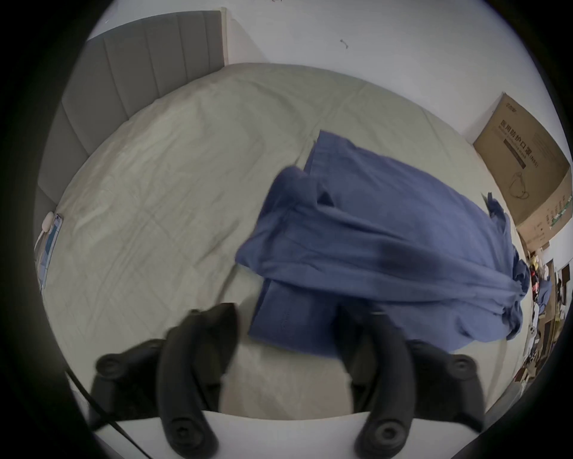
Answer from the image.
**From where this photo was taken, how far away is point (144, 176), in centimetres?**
Point (144, 176) has a depth from the camera of 16.3 cm.

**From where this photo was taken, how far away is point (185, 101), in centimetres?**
Point (185, 101) has a depth from the camera of 27.9 cm.

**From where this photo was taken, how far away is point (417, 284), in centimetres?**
Point (417, 284) has a depth from the camera of 13.2 cm.

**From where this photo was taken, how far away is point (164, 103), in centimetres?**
Point (164, 103) has a depth from the camera of 29.3 cm.

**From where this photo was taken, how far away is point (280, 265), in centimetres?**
Point (280, 265) has a depth from the camera of 13.0 cm.

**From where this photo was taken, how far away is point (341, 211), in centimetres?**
Point (341, 211) has a depth from the camera of 14.8 cm.

